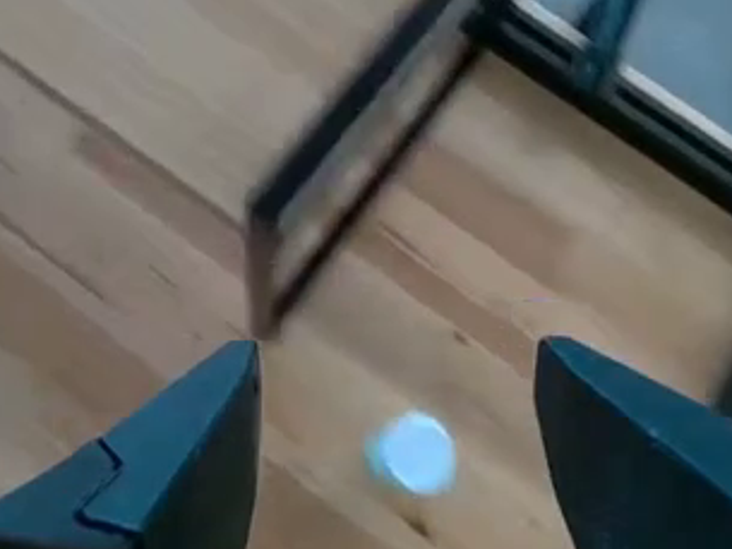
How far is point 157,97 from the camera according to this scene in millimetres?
232

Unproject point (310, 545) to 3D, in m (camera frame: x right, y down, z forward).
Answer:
(-0.025, 0.119, 0.348)

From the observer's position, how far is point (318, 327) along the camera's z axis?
37.5 centimetres

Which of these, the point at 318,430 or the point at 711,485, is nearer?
the point at 711,485

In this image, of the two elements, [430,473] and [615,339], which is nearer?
[430,473]

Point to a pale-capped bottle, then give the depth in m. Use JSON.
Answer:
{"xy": [411, 451], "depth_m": 0.305}

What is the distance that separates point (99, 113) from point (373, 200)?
0.623 feet

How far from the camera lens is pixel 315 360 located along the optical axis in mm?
371

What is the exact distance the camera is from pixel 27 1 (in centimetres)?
23.3

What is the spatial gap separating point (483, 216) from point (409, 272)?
0.051 meters

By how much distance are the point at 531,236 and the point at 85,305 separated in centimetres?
22.5

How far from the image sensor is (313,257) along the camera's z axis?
0.384m

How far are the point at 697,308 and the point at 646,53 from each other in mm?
1224

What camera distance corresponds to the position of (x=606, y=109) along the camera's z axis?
1.353ft

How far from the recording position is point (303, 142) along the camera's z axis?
0.655 ft

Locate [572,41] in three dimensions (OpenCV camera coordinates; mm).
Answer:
(112, -127, 421)

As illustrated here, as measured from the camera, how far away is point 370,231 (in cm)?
39.3

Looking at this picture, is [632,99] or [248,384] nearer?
[248,384]
